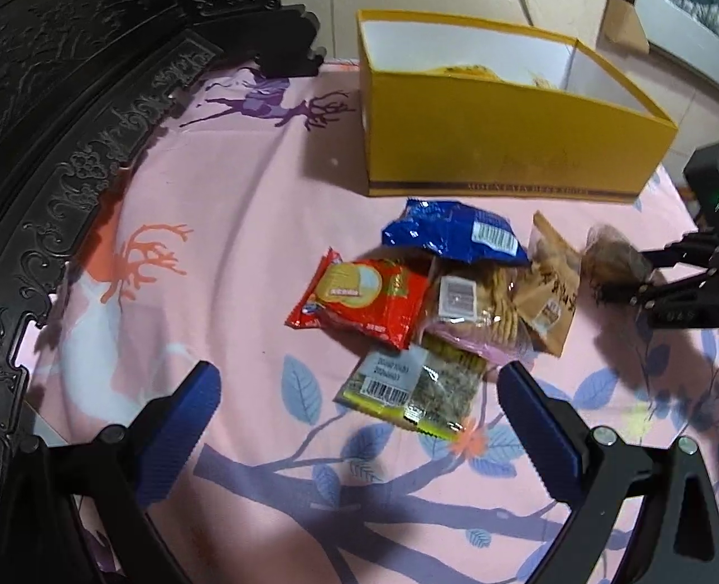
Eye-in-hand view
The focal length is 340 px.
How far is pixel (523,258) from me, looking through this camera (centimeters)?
19 cm
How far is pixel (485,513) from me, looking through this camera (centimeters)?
17 cm
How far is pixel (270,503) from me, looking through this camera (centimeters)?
17 cm
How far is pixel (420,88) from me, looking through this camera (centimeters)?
21 cm
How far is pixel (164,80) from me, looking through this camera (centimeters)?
31 cm
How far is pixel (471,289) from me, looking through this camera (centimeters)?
20 cm
